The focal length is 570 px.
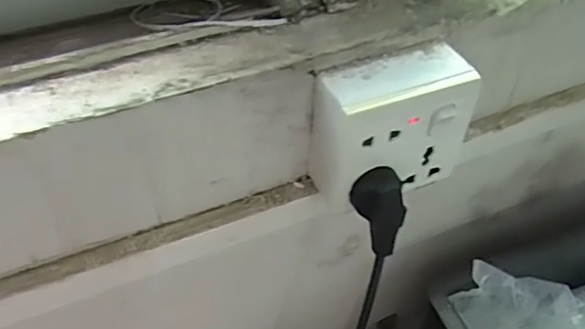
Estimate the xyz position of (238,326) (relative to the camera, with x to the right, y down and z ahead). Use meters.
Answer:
(-0.046, 0.140, 0.486)

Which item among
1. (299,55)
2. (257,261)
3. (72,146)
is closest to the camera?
(72,146)

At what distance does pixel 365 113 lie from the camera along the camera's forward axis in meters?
0.303

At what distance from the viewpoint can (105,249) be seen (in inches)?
13.07

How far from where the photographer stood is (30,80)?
0.288 metres

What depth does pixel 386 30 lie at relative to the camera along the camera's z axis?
0.328 meters

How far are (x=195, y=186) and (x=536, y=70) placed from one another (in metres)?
0.262

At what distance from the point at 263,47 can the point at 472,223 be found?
1.076ft

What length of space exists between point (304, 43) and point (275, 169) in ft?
0.287

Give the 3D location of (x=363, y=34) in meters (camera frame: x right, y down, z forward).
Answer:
(0.040, -0.074, 0.324)

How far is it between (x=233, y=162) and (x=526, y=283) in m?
0.290

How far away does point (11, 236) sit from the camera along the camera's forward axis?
30.5 cm

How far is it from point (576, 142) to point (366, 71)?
1.016 ft

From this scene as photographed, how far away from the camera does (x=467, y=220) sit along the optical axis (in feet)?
1.725

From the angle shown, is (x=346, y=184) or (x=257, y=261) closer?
(x=346, y=184)

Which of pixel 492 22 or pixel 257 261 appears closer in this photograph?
pixel 492 22

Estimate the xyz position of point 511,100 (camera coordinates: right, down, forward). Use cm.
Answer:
(16.4, -4.8, 42.7)

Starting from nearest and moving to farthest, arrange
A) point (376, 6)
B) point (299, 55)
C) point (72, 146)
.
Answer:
point (72, 146)
point (299, 55)
point (376, 6)

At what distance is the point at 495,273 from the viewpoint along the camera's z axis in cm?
45.4

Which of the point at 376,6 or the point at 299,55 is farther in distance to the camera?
the point at 376,6

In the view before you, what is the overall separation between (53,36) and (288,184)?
6.70 inches

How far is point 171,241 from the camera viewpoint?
339 mm

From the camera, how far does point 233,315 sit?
0.469 meters
